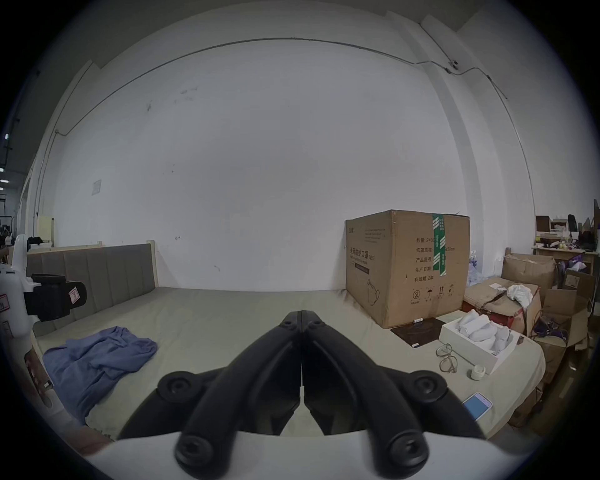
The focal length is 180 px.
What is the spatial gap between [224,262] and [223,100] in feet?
4.59

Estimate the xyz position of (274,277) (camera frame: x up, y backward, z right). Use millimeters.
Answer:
(-260, -1219, -179)

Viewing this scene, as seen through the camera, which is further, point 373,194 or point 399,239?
point 373,194

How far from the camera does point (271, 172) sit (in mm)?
1199

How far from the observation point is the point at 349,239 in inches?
45.93

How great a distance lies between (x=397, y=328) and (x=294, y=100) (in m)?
1.71

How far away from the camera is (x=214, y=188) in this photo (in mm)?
1175

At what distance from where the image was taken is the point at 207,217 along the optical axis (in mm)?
1178

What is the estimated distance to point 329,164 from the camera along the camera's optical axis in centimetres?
121.9

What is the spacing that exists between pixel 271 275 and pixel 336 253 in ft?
1.58

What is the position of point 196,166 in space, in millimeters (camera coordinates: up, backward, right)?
(577, -1158, -809)

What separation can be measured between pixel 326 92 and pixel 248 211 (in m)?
1.26

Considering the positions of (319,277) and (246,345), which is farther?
(319,277)

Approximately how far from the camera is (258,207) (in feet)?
3.94

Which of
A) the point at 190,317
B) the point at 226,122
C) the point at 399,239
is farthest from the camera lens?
the point at 226,122

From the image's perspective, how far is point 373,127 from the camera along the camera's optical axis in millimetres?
1226

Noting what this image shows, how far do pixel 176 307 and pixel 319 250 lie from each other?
992 millimetres

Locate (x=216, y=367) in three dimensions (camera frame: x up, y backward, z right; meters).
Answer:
(-0.383, -0.404, -0.251)

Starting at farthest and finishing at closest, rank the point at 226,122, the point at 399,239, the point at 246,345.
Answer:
the point at 226,122 > the point at 399,239 > the point at 246,345

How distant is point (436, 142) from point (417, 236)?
1456mm

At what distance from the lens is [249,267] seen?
120.7cm

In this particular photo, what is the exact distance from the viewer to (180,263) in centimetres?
117.0

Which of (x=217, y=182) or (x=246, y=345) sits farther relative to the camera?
(x=217, y=182)
